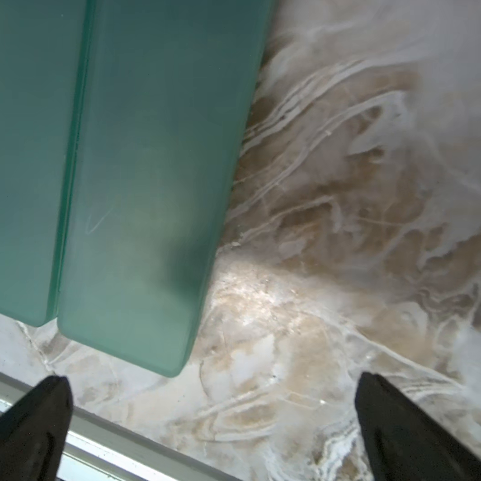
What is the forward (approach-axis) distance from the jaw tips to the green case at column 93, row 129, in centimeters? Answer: Approx. 7 cm.
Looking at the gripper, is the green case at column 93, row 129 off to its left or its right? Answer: Looks like left.
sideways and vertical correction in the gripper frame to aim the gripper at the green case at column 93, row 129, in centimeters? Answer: You'd move 5 cm left and 6 cm up.
